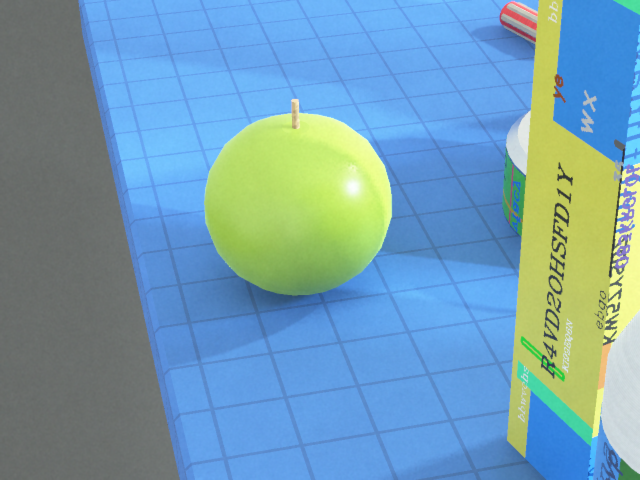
Prompt: Depth to the spot at pixel x=89, y=156, please. A rough figure will do. Use a full sentence.
Response: As far as I can tell, the spot at pixel x=89, y=156 is 2.3 meters from the camera.

Prompt: Where along the depth axis is the spot at pixel x=514, y=370, counting from the camera? A rough figure will do. Use a full sentence.
Response: The spot at pixel x=514, y=370 lies at roughly 0.4 meters from the camera.

Prompt: what is distance of the spot at pixel x=191, y=54 to the camera
A rough figure will do. Use a full sentence.
Response: The spot at pixel x=191, y=54 lies at roughly 0.7 meters from the camera.

